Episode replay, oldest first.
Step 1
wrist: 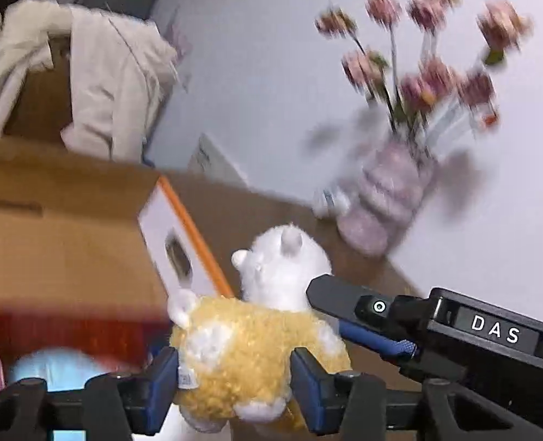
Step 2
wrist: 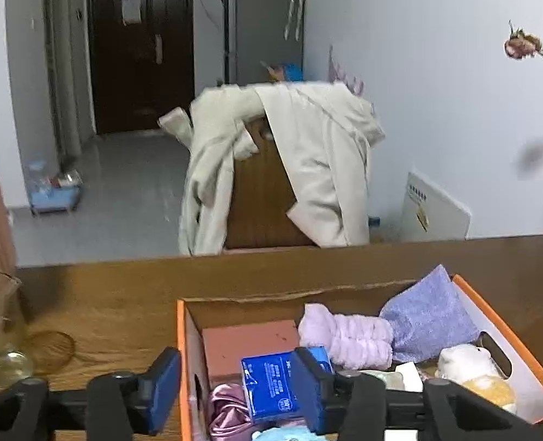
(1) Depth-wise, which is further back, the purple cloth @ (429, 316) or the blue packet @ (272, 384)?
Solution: Comparing the purple cloth @ (429, 316) with the blue packet @ (272, 384), the object at greater depth is the purple cloth.
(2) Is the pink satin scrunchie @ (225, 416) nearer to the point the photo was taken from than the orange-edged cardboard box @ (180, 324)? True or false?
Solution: True
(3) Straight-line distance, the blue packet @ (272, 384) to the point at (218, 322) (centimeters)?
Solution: The straight-line distance between the blue packet @ (272, 384) and the point at (218, 322) is 12.0 centimeters.
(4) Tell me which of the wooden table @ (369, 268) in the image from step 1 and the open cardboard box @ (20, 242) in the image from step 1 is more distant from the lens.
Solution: Comparing the open cardboard box @ (20, 242) in the image from step 1 and the wooden table @ (369, 268) in the image from step 1, the more distant object is the wooden table.
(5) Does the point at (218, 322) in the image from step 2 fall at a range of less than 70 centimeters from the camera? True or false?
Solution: True
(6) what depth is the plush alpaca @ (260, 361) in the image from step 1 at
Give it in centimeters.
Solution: Along the camera's viewing axis, the plush alpaca @ (260, 361) in the image from step 1 is 14.1 centimeters out.
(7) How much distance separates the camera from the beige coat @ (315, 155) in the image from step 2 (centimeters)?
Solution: The estimated depth of the beige coat @ (315, 155) in the image from step 2 from the camera is 110.1 centimeters.
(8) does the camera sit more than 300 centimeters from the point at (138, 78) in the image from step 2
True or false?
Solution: True
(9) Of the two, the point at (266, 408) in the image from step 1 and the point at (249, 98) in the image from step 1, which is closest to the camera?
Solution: Weighing the point at (266, 408) in the image from step 1 against the point at (249, 98) in the image from step 1 for camera distance, the nearer is the point at (266, 408) in the image from step 1.
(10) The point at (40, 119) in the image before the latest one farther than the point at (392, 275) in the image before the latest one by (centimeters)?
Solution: The difference in camera distance, the point at (40, 119) in the image before the latest one minus the point at (392, 275) in the image before the latest one, is 16.0 centimeters.
